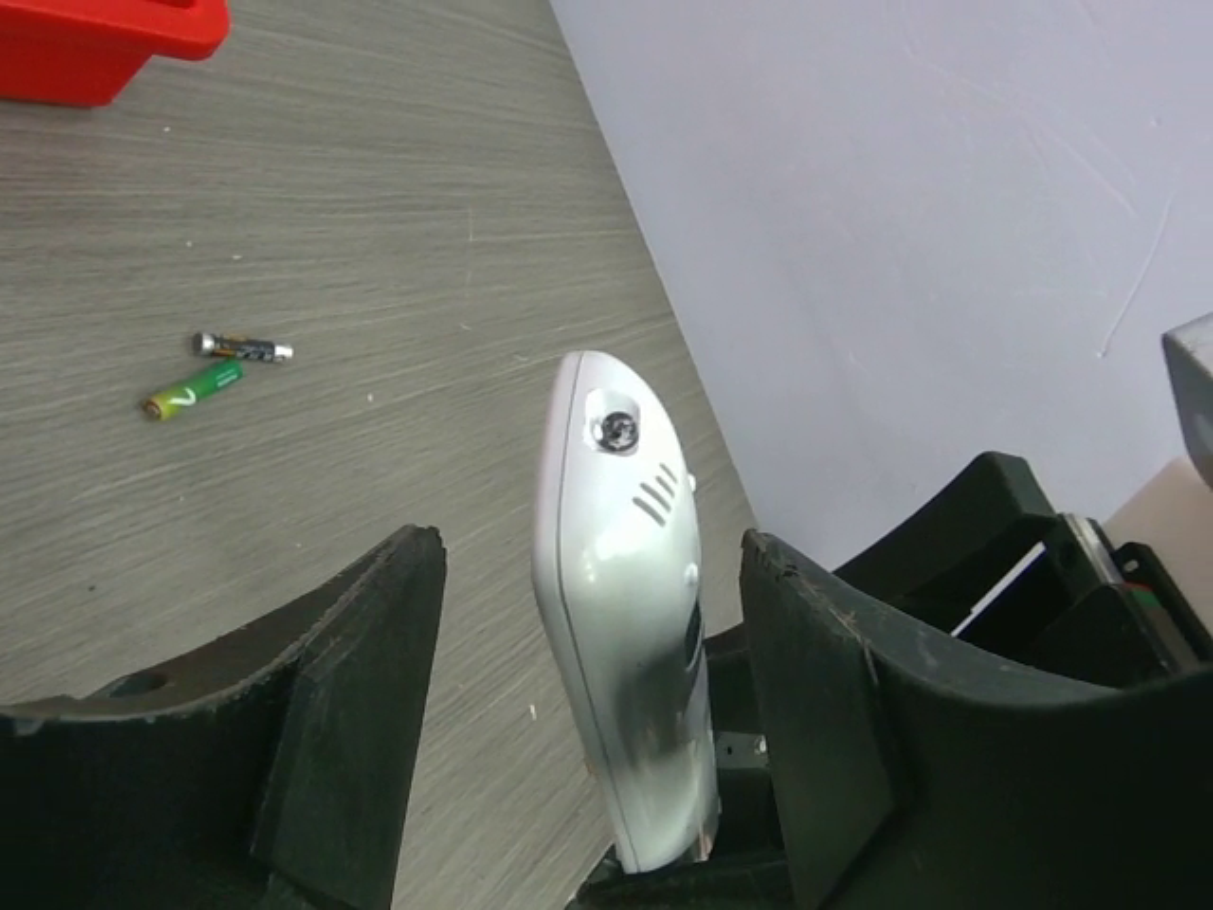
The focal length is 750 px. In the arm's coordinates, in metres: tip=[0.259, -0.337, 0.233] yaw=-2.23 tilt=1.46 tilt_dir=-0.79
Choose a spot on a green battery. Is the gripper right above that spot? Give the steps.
Green battery: at (217, 378)
Where the gripper would land: (143, 700)
Error right in the image: about -0.013 m (measured in the arm's xy plane; from this camera angle, the point appears right of the landing spot)
Error up in the image: about 0.129 m
Image right, in the arm's axes = (cos(yaw), sin(yaw)) = (cos(-2.23), sin(-2.23)) = (-0.612, -0.790)
Image up, in the arm's axes = (-sin(yaw), cos(yaw)) = (0.790, -0.612)
Move = error right * image right + error up * image up = -0.013 * (-0.612, -0.790) + 0.129 * (0.790, -0.612) = (0.110, -0.069) m
Goal = tip + move = (0.259, -0.337) + (0.110, -0.069) = (0.369, -0.406) m
Distance to move = sqrt(0.110^2 + (-0.069)^2) = 0.130 m
Lined up (within 0.02 m)? 0.130 >= 0.02, so no
